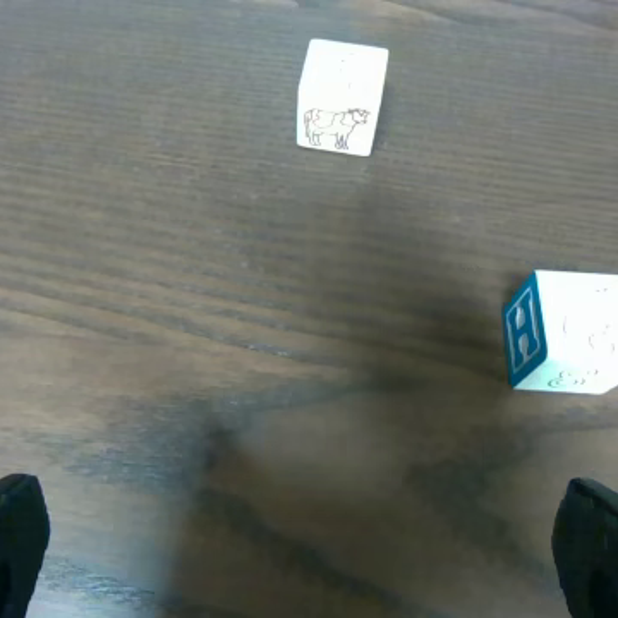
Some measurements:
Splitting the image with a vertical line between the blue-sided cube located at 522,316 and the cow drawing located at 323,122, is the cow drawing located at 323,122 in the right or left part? Left.
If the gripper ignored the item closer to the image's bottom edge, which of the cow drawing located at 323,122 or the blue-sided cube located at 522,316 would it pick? The cow drawing.
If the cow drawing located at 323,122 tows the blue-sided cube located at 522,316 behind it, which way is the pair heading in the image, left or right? Left.
